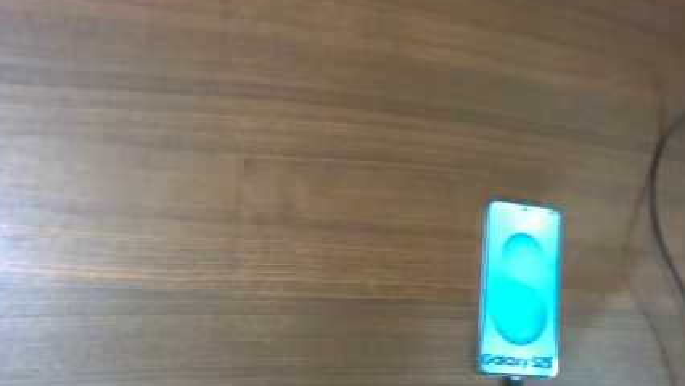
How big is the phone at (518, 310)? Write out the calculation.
Physical size ≈ 14.3 cm
Edge pixels: (517, 374), (522, 204)
Apparent size = √((522 - 517)² + (374 - 204)²) = 170 px
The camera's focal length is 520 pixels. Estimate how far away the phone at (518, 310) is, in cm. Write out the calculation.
Distance from the camera = focal length · physical size / apparent size = 520 · 14.3 / 170 = 43.7 cm
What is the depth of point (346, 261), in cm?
40.8
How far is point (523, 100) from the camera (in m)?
0.48
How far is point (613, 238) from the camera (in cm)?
48.2
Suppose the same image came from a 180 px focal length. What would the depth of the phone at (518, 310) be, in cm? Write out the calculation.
Distance from the camera = focal length · physical size / apparent size = 180 · 14.3 / 170 = 15.1 cm
